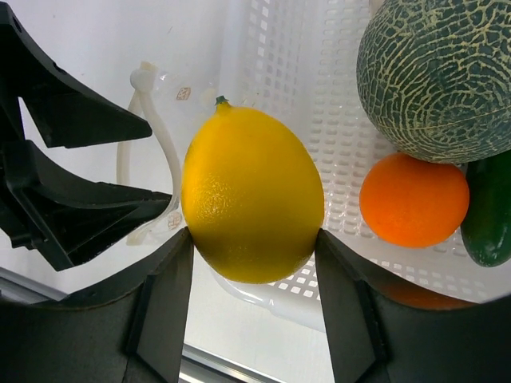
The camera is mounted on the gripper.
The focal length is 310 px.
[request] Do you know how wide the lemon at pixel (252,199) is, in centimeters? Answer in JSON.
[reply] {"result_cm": 6}
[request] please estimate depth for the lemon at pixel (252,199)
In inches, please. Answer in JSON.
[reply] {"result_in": 5}
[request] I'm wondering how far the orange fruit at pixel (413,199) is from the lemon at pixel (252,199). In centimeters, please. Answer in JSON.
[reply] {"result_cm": 14}
